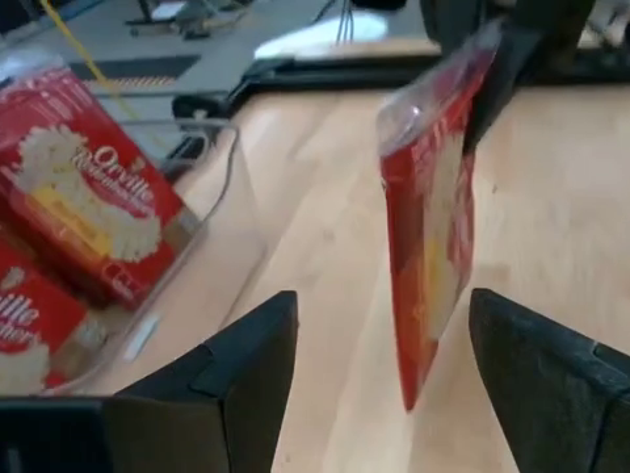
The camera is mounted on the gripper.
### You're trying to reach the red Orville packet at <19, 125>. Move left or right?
Left

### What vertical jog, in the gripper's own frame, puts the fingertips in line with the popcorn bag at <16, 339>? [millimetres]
87 millimeters down

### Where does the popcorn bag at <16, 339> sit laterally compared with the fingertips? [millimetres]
209 millimeters left

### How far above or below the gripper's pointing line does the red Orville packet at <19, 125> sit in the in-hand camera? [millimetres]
32 millimeters up

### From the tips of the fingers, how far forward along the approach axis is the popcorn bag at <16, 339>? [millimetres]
Around 120 millimeters

